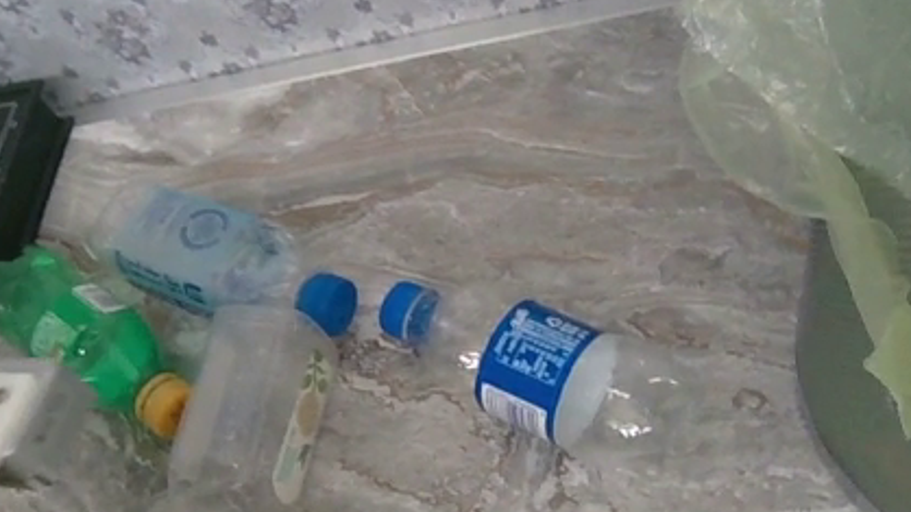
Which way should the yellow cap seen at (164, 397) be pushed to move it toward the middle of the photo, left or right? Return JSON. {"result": "right"}
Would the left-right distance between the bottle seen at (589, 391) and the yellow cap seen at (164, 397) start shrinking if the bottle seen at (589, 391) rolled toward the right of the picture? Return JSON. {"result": "no"}
